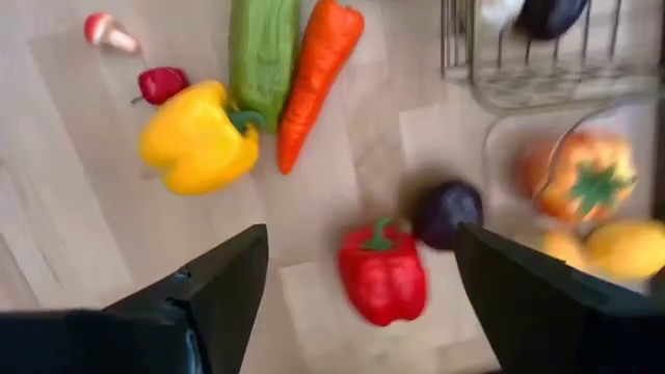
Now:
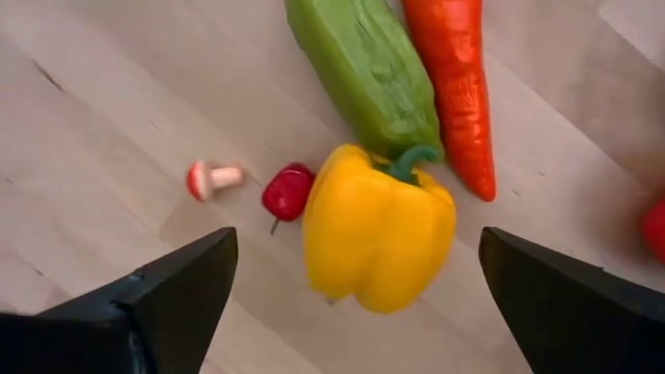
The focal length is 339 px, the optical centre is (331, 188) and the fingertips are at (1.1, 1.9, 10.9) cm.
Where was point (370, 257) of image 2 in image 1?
[183, 153]
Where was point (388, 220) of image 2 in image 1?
[207, 139]
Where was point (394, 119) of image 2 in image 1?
[253, 87]
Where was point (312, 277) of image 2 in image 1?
[140, 147]
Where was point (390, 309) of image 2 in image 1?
[176, 192]
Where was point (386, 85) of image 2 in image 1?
[260, 66]
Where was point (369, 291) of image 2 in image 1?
[170, 174]
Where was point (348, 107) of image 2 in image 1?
[234, 61]
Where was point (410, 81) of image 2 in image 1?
[276, 74]
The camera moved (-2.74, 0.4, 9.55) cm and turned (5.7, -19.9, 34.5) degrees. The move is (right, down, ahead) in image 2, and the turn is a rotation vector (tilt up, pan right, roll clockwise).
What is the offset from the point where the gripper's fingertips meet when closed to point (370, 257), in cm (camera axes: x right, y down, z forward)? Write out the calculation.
In image 1: (183, 153)
Lens distortion: small
Without the rotation = (183, 153) rotated by (-5.7, 19.9, -34.5) degrees = (318, 237)
Disparity in x = 318 - 370 = -52 px
Pixels from centre = 318 - 331 = -13 px
Depth = (focal length * move right - pixels from centre * move ahead) / disparity = (339 * (-2.74) - (-13) * 9.55) / (-52) = (-928.86 - (-124.15)) / (-52) = -804.71 / (-52) = 15.5 cm
Right of the camera = (x - centre x) * depth / focal length = (370 - 331) * 15.5 / 339 = 1.8 cm
Down from the camera = (y - centre y) * depth / focal length = (257 - 188) * 15.5 / 339 = 3.2 cm
From the fingertips = (right, down, depth) - fingertips = (1.8, 3.2, 15.5) - (1.1, 1.9, 10.9) = (0.7, 1.3, 4.6) cm
Between the fingers? no
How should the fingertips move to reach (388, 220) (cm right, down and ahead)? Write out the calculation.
In image 1: (207, 139)
Lens distortion: small
Without the rotation = (207, 139) rotated by (-5.7, 19.9, -34.5) degrees = (328, 214)
Disparity in x = 328 - 388 = -60 px
Pixels from centre = 328 - 331 = -3 px
Depth = (focal length * move right - pixels from centre * move ahead) / disparity = (339 * (-2.74) - (-3) * 9.55) / (-60) = (-928.86 - (-28.65)) / (-60) = -900.21 / (-60) = 15.0 cm
Right of the camera = (x - centre x) * depth / focal length = (388 - 331) * 15.0 / 339 = 2.5 cm
Down from the camera = (y - centre y) * depth / focal length = (220 - 188) * 15.0 / 339 = 1.4 cm
From the fingertips = (right, down, depth) - fingertips = (2.5, 1.4, 15.0) - (1.1, 1.9, 10.9) = (1.4, -0.5, 4.1) cm
Between the fingers? no
